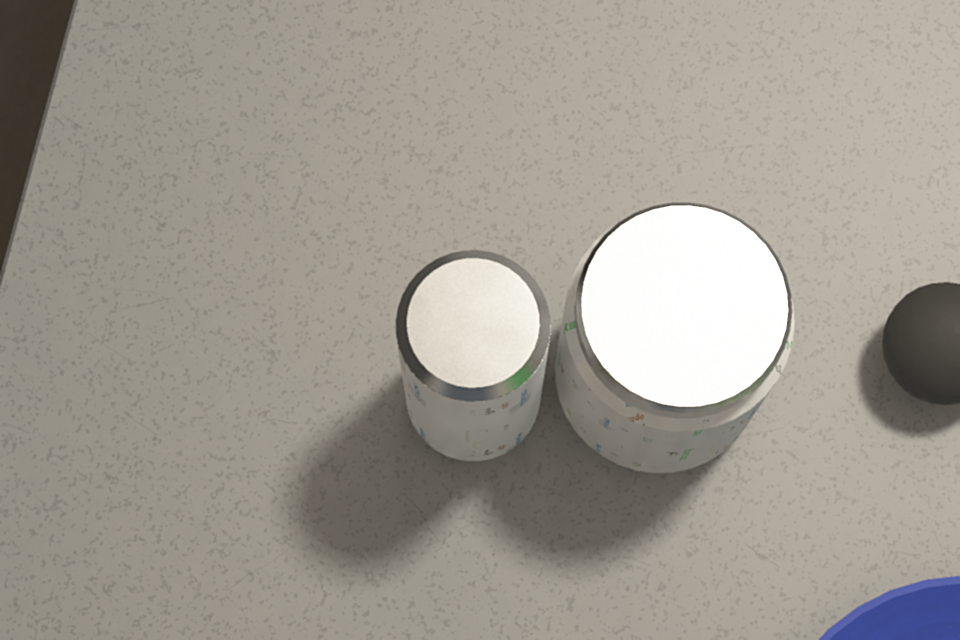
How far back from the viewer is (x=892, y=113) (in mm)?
916

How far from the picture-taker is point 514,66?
3.017ft

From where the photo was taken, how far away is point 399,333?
0.760 m

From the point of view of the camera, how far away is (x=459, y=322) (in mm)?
758

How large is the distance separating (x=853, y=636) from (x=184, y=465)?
26.8 centimetres

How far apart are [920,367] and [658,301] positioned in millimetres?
133

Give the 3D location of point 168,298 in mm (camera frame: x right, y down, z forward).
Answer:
(-125, -9, 897)

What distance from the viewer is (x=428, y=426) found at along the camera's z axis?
837 mm

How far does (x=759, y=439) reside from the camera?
2.904 ft

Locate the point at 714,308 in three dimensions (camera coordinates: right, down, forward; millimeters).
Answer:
(81, -4, 774)

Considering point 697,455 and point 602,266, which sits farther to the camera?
point 697,455

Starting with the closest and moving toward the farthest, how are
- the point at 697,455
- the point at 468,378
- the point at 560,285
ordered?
the point at 468,378 < the point at 697,455 < the point at 560,285

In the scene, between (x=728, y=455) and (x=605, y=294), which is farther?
(x=728, y=455)

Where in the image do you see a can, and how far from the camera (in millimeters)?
[473, 353], 756 millimeters

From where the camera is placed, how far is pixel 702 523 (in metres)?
0.878

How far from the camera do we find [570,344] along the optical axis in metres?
0.791

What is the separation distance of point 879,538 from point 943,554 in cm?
2.6

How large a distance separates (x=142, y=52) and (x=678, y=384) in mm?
289
